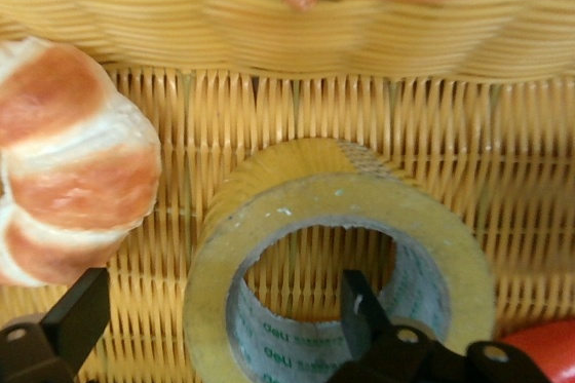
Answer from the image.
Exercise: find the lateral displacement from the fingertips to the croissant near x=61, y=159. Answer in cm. left by 5.2 centimeters
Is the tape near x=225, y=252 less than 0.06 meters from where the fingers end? yes
